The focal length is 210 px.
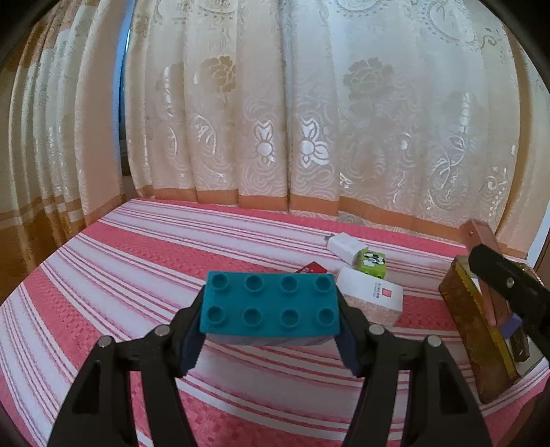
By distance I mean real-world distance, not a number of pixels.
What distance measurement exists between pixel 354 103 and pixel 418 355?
14.16 inches

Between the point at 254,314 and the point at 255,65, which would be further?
the point at 255,65

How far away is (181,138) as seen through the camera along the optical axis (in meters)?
0.35

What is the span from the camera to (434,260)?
0.893ft

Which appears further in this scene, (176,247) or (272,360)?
(176,247)

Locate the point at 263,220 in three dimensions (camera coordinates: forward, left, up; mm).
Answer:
(363, 9, 26)

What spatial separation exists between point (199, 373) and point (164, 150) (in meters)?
0.40

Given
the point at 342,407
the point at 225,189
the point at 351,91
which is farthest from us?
the point at 225,189

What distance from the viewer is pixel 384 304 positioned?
0.17 m

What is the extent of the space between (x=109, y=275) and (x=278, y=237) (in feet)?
0.83

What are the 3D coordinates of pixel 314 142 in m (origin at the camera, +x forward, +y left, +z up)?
(0.296, -0.069, 0.141)

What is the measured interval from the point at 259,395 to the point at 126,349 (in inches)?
4.18

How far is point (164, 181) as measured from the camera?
0.41m

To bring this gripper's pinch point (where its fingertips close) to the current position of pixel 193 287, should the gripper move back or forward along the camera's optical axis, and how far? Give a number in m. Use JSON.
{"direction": "forward", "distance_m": 0.088}

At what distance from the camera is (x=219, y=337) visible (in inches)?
3.28

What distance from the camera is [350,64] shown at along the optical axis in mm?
247

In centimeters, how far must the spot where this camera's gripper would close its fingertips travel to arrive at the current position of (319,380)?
8.9

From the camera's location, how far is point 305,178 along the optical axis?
0.34 meters

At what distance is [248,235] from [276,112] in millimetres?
198

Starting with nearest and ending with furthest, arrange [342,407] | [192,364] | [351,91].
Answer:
1. [192,364]
2. [342,407]
3. [351,91]

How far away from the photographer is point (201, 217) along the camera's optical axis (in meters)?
0.37

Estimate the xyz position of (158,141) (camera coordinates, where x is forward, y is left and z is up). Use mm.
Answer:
(354, 223, 190)

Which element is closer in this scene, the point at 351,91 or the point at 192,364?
the point at 192,364

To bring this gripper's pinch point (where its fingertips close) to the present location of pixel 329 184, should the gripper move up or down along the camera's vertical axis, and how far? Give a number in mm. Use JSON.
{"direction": "up", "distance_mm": 118}

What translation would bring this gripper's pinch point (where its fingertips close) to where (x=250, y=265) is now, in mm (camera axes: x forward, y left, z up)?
(127, 23, -3)

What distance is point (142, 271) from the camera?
0.23 metres

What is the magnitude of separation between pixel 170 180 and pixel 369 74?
1.424 ft
